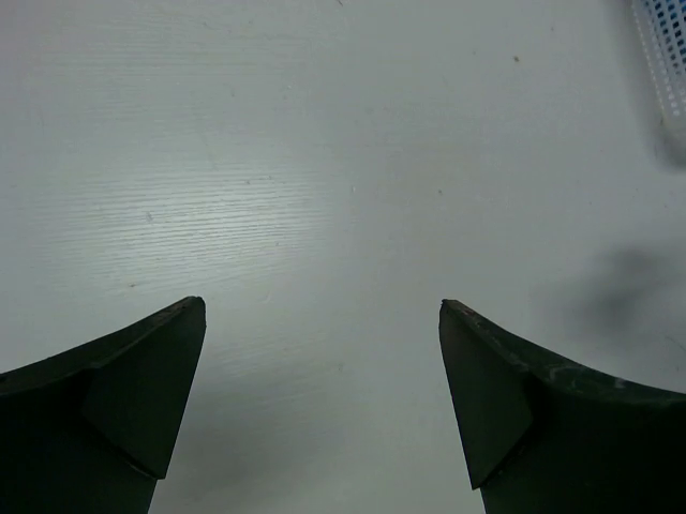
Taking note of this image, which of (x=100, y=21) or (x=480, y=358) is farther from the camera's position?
(x=100, y=21)

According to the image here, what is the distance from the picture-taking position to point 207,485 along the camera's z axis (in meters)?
0.307

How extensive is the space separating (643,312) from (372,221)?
35.6 cm

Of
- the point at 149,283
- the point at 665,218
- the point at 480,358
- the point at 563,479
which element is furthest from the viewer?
the point at 665,218

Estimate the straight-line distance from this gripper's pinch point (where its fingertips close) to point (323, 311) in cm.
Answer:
20.3

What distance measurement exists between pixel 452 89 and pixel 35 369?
426 millimetres

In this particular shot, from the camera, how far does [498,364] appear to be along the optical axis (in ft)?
0.307

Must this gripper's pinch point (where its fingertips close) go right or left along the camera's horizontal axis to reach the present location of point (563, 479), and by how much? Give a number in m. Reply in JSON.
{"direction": "right", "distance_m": 0.044}

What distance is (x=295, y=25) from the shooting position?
1.203 ft

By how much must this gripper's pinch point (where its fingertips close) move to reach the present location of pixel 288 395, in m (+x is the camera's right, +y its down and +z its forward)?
(-0.031, 0.090, 0.185)

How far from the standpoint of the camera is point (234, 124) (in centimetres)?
34.0

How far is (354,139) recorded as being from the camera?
1.232ft

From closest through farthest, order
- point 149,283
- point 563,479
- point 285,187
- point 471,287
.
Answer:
point 563,479 < point 149,283 < point 285,187 < point 471,287

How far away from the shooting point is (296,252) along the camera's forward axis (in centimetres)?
34.7

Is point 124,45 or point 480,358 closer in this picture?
point 480,358

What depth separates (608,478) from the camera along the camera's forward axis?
0.197 ft

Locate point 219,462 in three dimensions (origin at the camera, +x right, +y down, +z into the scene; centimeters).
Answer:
(-8.6, 15.0, 31.2)

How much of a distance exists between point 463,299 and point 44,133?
366mm

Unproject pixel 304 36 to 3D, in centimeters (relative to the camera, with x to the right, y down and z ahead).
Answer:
(-2.6, -19.8, 36.9)

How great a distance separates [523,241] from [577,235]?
7.7 centimetres

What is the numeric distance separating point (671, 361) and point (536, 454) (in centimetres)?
55.5

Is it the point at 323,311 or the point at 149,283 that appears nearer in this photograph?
the point at 149,283

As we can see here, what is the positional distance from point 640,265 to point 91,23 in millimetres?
598

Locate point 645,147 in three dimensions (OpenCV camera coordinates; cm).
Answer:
(38.3, -14.0, 51.3)

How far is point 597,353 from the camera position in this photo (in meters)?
0.452

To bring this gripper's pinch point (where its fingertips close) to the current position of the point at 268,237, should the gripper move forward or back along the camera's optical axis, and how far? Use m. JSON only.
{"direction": "forward", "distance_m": 0.191}

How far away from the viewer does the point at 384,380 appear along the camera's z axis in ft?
1.192
